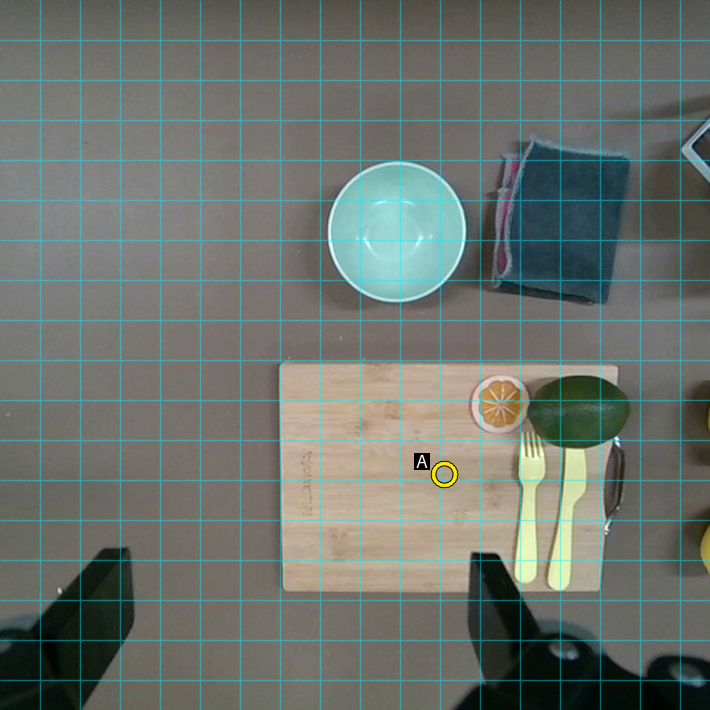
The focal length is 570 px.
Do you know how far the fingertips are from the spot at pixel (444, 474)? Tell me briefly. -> approx 428 millimetres
